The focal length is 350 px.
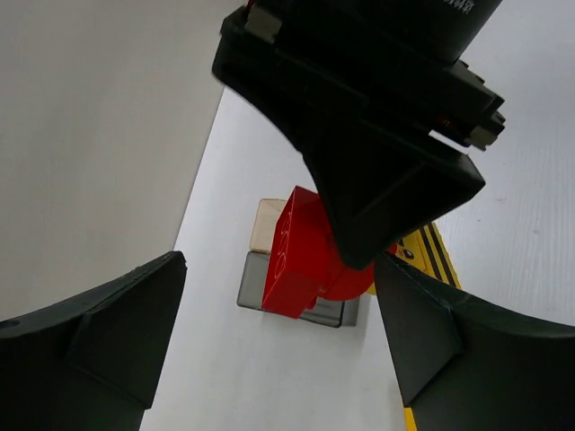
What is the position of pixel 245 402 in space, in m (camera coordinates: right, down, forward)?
(-0.065, 0.266, 0.511)

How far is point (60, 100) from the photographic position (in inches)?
19.60

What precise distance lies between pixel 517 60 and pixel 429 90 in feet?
1.578

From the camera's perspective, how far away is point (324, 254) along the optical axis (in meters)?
0.164

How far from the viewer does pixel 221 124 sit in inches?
28.78

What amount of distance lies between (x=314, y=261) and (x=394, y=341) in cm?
5.0

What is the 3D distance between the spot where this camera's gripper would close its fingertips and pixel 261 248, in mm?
377

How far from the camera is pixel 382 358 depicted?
43.9cm

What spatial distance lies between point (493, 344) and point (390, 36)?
8.4 cm

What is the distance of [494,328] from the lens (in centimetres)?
6.7

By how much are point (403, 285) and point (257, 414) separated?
0.471 m

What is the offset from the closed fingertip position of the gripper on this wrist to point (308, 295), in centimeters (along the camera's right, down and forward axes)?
(1.4, 1.8, 1.0)

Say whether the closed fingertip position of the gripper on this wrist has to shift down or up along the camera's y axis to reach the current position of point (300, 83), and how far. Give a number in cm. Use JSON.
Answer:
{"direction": "up", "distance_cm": 5.8}

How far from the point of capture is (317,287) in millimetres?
156

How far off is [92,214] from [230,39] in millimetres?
538

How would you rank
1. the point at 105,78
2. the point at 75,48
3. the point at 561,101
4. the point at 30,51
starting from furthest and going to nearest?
1. the point at 105,78
2. the point at 75,48
3. the point at 30,51
4. the point at 561,101

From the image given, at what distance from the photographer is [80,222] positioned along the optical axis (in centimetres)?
53.4

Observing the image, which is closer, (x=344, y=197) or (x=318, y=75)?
(x=318, y=75)

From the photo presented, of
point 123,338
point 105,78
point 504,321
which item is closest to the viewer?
point 504,321

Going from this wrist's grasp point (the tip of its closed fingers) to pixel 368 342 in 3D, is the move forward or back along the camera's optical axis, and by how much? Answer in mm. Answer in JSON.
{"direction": "forward", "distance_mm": 303}

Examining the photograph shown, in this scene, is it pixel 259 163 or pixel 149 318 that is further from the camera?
pixel 259 163

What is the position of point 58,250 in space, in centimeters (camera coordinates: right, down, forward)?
(-34.0, 4.3, 51.2)

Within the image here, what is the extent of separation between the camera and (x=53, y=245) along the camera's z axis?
50.6 cm

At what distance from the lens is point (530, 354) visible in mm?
52

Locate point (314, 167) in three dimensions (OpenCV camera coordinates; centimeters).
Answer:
(1.0, -2.1, 13.7)

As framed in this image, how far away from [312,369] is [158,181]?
1.379 feet

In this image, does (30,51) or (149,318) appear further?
(30,51)
